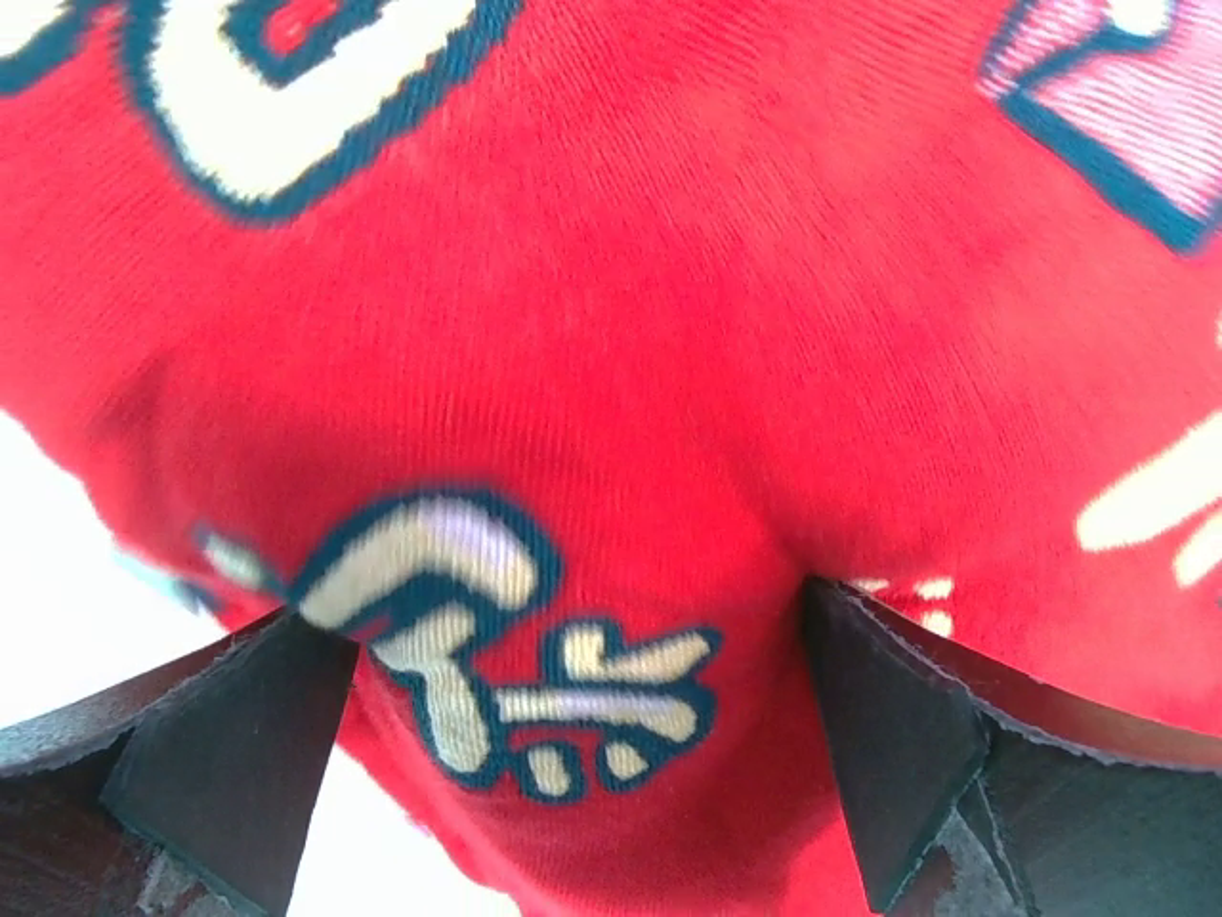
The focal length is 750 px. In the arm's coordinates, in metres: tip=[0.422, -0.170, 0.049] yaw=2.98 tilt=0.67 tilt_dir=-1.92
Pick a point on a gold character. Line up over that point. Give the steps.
Gold character: at (478, 629)
Spot straight below the gripper: (582, 587)
Error right in the picture ≈ -0.020 m
Error up in the picture ≈ -0.002 m
Picture right, in the arm's axes = (cos(yaw), sin(yaw)) = (cos(2.98), sin(2.98)) = (-0.987, 0.161)
Picture up, in the arm's axes = (-sin(yaw), cos(yaw)) = (-0.161, -0.987)
Move = error right · picture right + error up · picture up = -0.020 · (-0.987, 0.161) + (-0.002) · (-0.161, -0.987) = (0.020, -0.001) m
Goal = tip + move = (0.422, -0.170) + (0.020, -0.001) = (0.442, -0.171) m
Distance to move = √(0.020² + (-0.001)²) = 0.02002 m
Lined up already (within 0.02 m)? 0.02002 ≥ 0.02, so no
